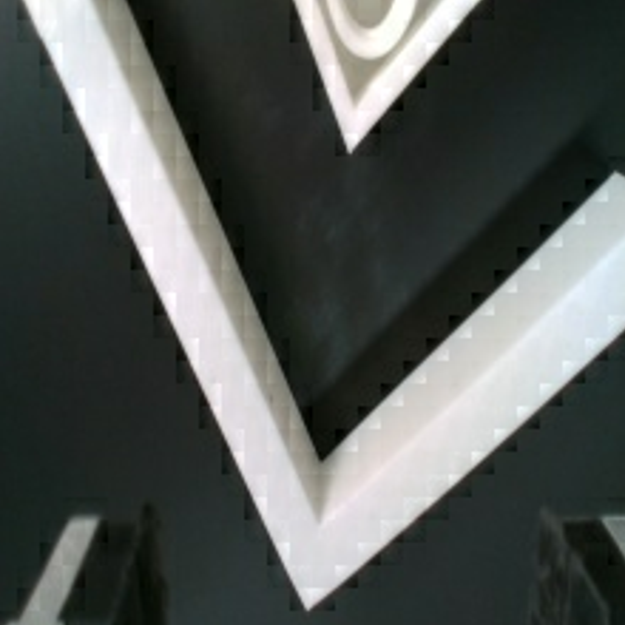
In terms of distance to the camera, which is greater: the spot at pixel 55,407 or the spot at pixel 200,63? Tell me briefly.
The more distant is the spot at pixel 55,407.
Is the spot at pixel 569,407 at a shallower depth than the spot at pixel 421,46? (Y/N)
N
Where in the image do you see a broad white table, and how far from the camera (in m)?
The camera can't see the broad white table from here.
